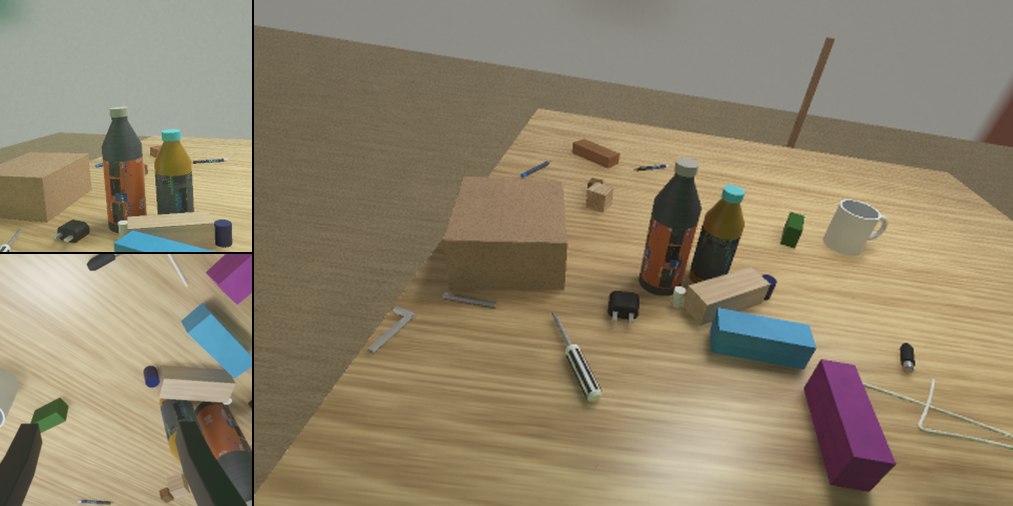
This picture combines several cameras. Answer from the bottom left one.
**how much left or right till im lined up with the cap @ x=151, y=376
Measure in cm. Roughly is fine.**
right by 7 centimeters

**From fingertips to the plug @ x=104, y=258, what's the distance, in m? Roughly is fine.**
roughly 0.28 meters

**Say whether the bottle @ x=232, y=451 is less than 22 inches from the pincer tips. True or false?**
true

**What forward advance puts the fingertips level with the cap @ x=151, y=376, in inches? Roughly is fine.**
roughly 10 inches

